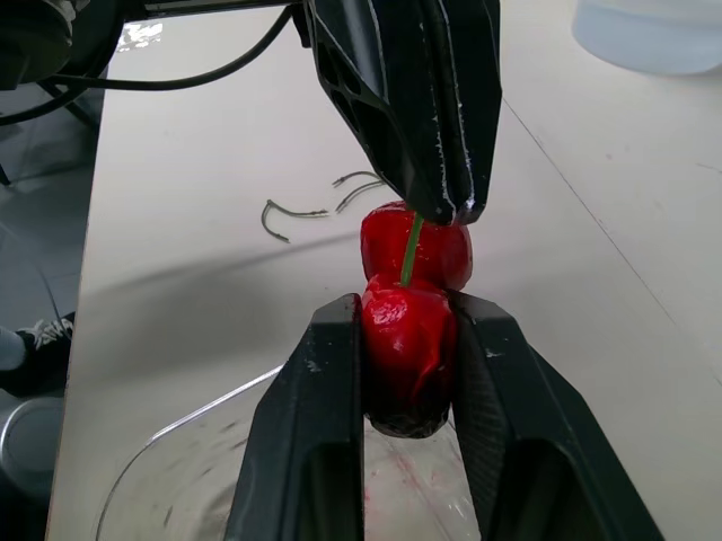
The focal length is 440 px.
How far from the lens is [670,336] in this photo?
271 millimetres

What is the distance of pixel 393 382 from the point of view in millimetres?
76

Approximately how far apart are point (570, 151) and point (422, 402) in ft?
1.19

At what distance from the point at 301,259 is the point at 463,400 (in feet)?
0.83

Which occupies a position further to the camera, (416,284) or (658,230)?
(658,230)

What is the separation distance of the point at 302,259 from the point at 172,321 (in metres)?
0.10

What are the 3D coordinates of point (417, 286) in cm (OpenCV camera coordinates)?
(1.1, 0.3, 8.4)

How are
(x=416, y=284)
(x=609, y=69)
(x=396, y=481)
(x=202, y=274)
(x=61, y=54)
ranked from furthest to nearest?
(x=609, y=69) → (x=202, y=274) → (x=396, y=481) → (x=61, y=54) → (x=416, y=284)

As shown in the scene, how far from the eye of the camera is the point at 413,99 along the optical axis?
0.07 meters

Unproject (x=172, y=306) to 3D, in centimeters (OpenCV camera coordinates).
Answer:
(-13.0, 2.4, 30.2)

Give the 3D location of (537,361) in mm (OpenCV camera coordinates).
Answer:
(27, 14, 66)

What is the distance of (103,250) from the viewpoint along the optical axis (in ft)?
1.11

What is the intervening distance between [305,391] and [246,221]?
0.30 metres

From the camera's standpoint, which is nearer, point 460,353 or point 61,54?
point 460,353

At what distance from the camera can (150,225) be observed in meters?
0.35

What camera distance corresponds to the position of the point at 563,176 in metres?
0.36

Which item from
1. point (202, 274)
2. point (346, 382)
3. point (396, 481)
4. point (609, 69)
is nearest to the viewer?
point (346, 382)

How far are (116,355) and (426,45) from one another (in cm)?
28.7

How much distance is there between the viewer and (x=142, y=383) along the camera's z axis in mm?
270

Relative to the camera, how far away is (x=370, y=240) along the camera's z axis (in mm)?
95

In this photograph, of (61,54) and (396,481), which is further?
(396,481)

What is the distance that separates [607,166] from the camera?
36.0 centimetres

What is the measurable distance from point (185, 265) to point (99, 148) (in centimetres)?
18.6
